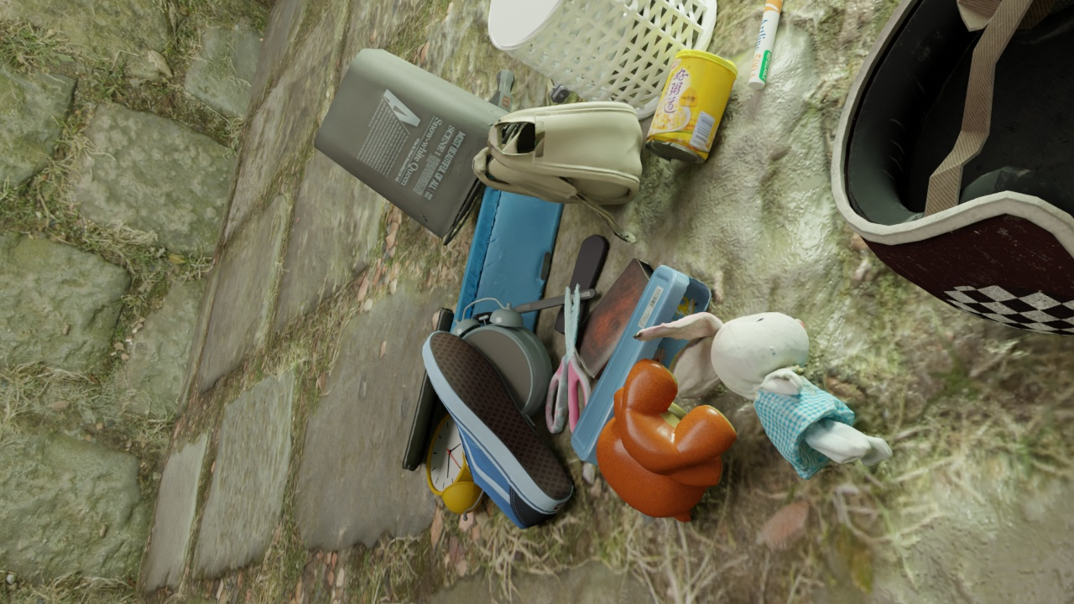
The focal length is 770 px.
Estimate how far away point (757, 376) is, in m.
0.55
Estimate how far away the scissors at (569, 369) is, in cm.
86.6
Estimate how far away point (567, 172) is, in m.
0.74
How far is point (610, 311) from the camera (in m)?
0.82
